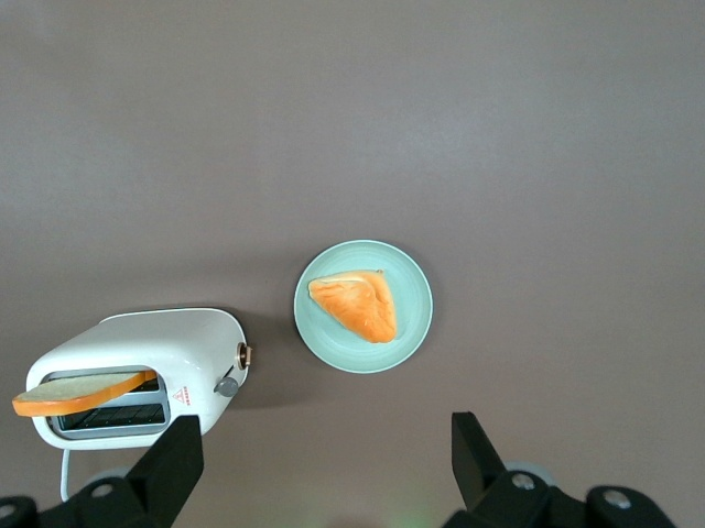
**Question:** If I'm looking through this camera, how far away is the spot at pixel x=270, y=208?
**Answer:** 0.615 meters

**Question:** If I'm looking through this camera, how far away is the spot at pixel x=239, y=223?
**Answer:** 0.620 meters

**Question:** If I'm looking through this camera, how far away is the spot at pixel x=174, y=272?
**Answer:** 0.633 meters

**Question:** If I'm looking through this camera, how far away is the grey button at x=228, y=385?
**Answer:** 0.505 meters

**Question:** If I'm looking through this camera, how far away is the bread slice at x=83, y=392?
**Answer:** 0.434 meters

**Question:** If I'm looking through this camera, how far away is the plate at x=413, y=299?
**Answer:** 0.625 meters

